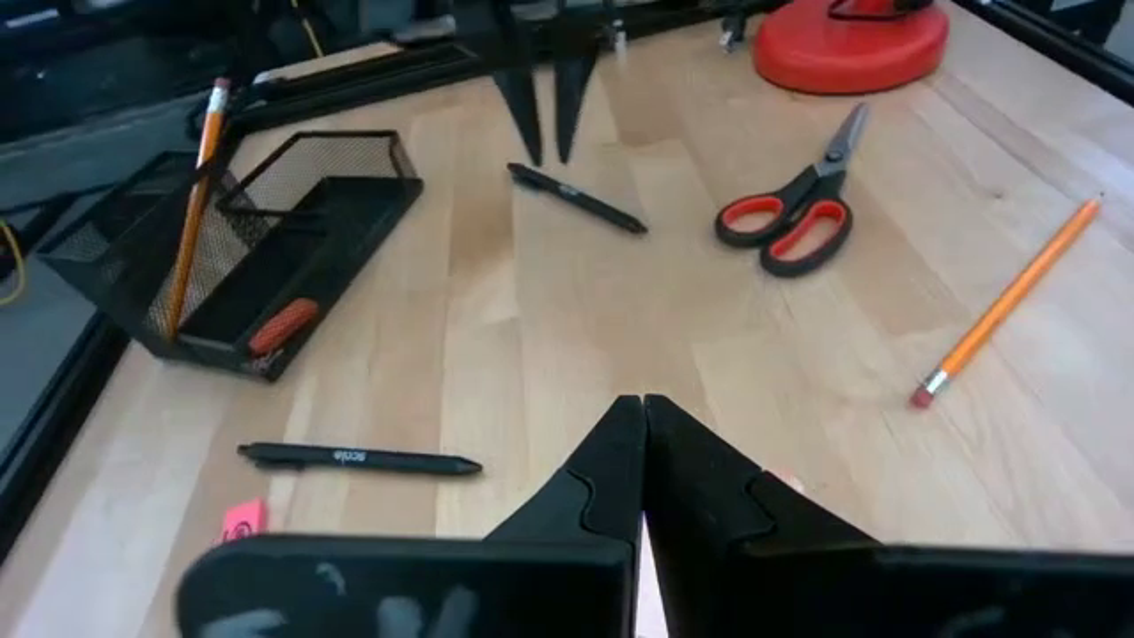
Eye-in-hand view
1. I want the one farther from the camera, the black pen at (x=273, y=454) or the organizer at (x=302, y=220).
The organizer
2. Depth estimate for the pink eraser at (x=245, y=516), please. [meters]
Around 0.29 m
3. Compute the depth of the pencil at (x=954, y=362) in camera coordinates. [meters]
Around 0.27 m
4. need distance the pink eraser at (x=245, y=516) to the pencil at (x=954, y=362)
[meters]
Around 0.36 m
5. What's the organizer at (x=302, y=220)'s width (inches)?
Around 6 in
